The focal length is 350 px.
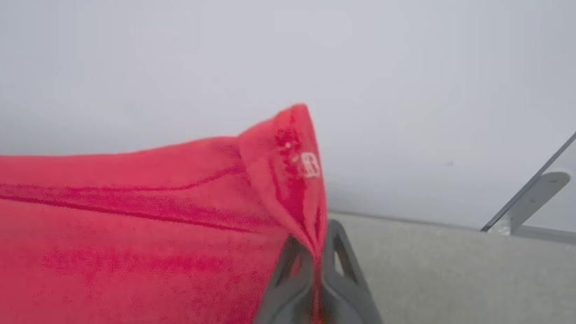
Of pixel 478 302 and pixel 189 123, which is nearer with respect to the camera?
pixel 478 302

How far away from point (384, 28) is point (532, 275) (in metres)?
0.254

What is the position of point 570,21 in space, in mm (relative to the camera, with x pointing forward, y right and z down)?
(266, 231, -116)

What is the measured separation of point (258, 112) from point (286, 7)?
128 millimetres

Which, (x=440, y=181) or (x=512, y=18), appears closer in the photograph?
(x=512, y=18)

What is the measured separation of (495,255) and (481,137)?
0.140 metres

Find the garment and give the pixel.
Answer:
(71,256)

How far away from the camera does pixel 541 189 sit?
428 millimetres

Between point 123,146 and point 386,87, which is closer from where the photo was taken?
point 386,87

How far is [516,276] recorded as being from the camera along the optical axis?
0.941 ft

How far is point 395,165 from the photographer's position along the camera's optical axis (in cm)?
43.2

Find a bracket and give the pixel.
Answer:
[533, 200]

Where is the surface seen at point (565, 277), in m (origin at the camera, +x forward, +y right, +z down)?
(0.289, 0.249, 0.104)

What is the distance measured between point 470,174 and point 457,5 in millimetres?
237

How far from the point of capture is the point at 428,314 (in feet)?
0.865

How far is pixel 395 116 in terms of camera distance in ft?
1.217

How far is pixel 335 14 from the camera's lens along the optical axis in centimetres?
29.0

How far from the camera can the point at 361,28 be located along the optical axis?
296mm

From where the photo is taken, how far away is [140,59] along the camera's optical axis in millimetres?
354
